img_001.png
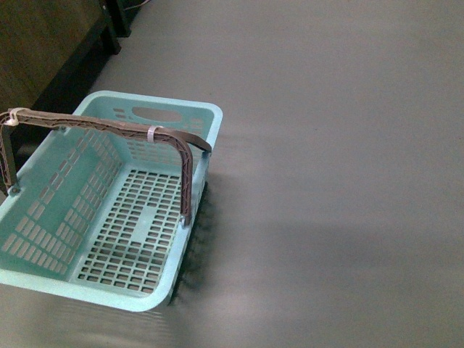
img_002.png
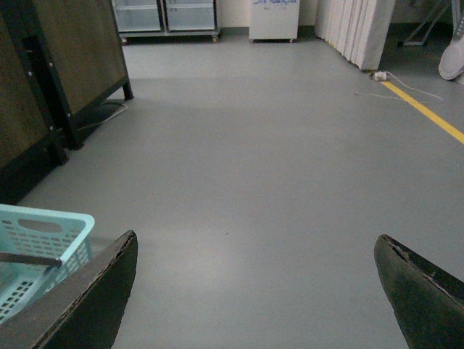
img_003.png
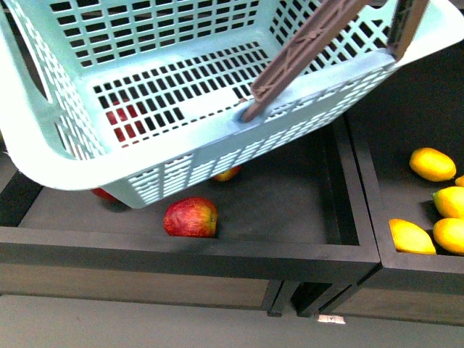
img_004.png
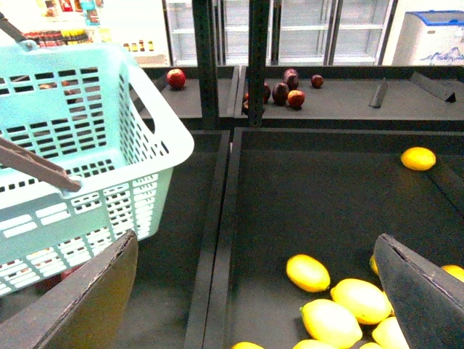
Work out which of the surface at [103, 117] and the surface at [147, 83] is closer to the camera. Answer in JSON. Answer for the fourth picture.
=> {"result": "surface at [147, 83]"}
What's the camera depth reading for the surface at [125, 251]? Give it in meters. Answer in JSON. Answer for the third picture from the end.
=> {"result_m": 0.087}
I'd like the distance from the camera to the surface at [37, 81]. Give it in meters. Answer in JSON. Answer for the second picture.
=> {"result_m": 1.072}
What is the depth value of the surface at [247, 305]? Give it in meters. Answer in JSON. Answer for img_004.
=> {"result_m": 0.494}
